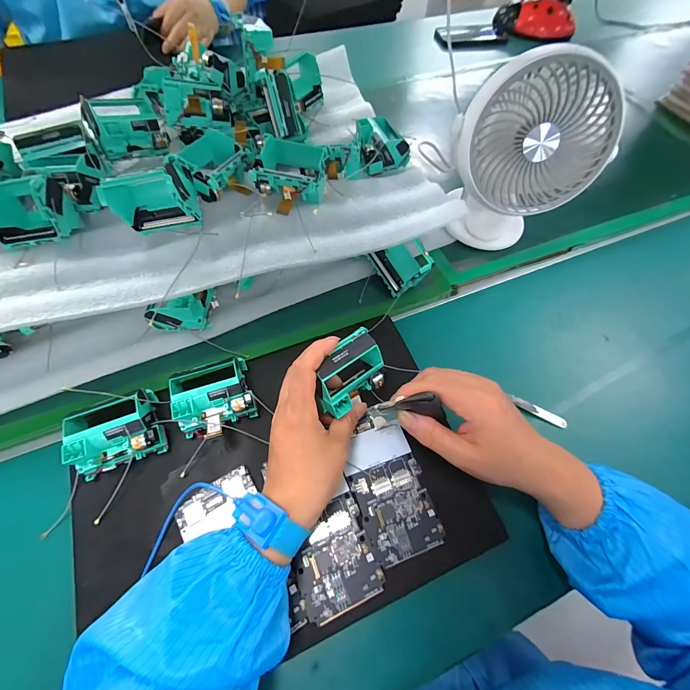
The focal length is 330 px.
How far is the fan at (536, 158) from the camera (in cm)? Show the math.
Endpoints: (446, 227), (624, 93)
Physical span ≈ 24.8 cm
Span in pixels = √((624 - 446)² + (227 - 93)²) = 223 px
Depth = focal length · physical span / span in pixels = 330 · 24.8 / 223 = 36.7 cm
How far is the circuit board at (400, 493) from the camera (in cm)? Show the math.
Endpoints: (362, 422), (414, 557)
Physical span ≈ 13.1 cm
Span in pixels = √((414 - 362)² + (557 - 422)²) = 145 px
Depth = focal length · physical span / span in pixels = 330 · 13.1 / 145 = 29.8 cm
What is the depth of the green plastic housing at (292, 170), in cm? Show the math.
Endpoints: (248, 171), (325, 188)
Physical span ≈ 8.2 cm
Span in pixels = √((325 - 248)² + (188 - 171)²) = 79 px
Depth = focal length · physical span / span in pixels = 330 · 8.2 / 79 = 34.3 cm
